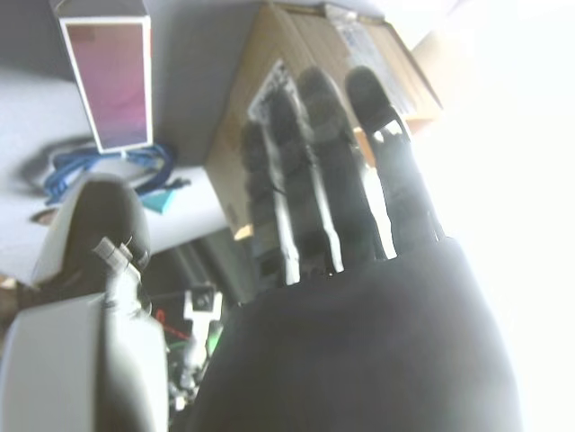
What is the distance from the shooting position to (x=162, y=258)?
2.876 ft

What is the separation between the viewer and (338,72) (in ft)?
0.787

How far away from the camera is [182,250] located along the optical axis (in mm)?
903

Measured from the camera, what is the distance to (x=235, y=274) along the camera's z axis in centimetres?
93.5

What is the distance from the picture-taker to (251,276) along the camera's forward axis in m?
0.944
